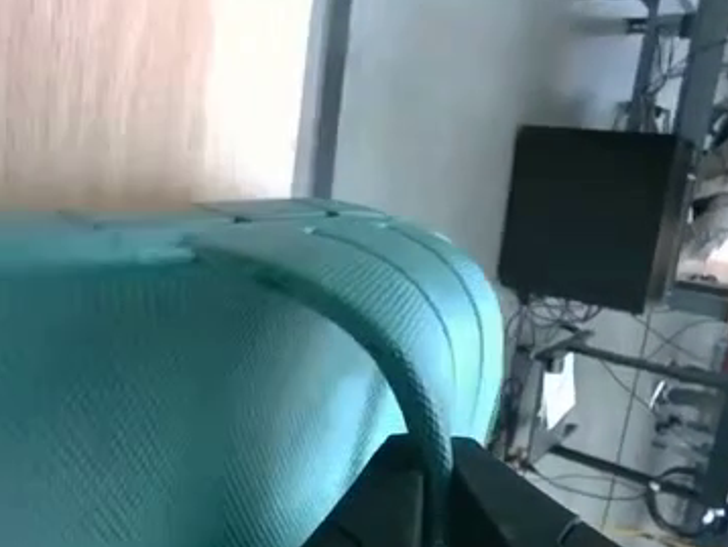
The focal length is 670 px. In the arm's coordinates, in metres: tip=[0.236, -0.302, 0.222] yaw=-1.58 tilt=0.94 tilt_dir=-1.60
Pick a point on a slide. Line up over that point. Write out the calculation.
Slide: at (43, 436)
Going straight down, the gripper lands at: (289, 404)
Gap right in the picture ≈ -0.040 m
Gap up in the picture ≈ 0.006 m (measured in the arm's xy plane; from this camera angle, the point appears below the landing spot)
Picture right, in the arm's axes = (cos(yaw), sin(yaw)) = (cos(-1.58), sin(-1.58)) = (-0.009, -1.000)
Picture up, in the arm's axes = (-sin(yaw), cos(yaw)) = (1.000, -0.009)
Move = gap right * picture right + gap up * picture up = -0.040 * (-0.009, -1.000) + 0.006 * (1.000, -0.009) = (0.006, 0.040) m
Target = tip + move = (0.236, -0.302) + (0.006, 0.040) = (0.242, -0.262) m
Distance to move = sqrt(0.006^2 + 0.040^2) = 0.040 m
Lined up before moving (within 0.02 m)? 0.040 >= 0.02, so no
